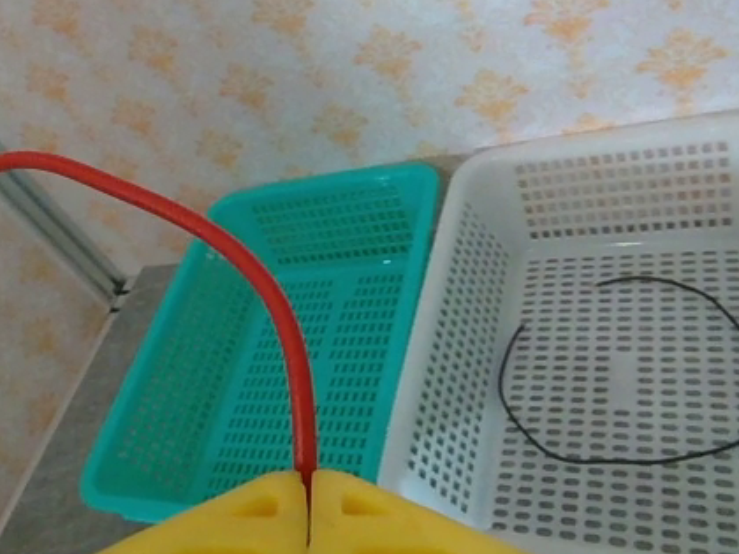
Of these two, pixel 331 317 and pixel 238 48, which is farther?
pixel 331 317

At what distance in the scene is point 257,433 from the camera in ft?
2.115

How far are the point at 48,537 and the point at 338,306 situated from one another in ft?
1.203

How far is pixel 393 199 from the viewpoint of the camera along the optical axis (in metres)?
0.667

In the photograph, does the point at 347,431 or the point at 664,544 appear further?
the point at 347,431

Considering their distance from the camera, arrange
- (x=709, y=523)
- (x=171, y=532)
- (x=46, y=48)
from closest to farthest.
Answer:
(x=171, y=532) → (x=709, y=523) → (x=46, y=48)

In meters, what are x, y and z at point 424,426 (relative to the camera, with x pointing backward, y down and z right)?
(-0.491, 0.104, 0.038)

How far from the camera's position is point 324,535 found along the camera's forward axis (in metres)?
0.074

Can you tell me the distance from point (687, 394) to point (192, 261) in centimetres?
45.3

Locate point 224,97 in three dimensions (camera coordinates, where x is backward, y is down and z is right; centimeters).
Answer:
(-64.3, -17.2, -13.9)

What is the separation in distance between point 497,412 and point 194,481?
28.4 centimetres

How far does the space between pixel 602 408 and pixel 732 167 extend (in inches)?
8.42

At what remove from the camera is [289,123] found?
652 millimetres

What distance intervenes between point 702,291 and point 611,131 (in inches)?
5.79

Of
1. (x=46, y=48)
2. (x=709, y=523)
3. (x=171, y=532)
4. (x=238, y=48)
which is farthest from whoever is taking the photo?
(x=46, y=48)

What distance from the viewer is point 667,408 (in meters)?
0.518

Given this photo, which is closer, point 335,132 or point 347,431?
point 347,431

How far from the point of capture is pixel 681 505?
0.474 meters

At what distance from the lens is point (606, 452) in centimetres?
51.4

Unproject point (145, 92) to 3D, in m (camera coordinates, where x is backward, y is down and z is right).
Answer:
(-0.659, -0.183, -0.223)

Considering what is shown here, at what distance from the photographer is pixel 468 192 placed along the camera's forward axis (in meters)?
0.606

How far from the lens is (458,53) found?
55.6 cm

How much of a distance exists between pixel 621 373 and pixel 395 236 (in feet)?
0.827
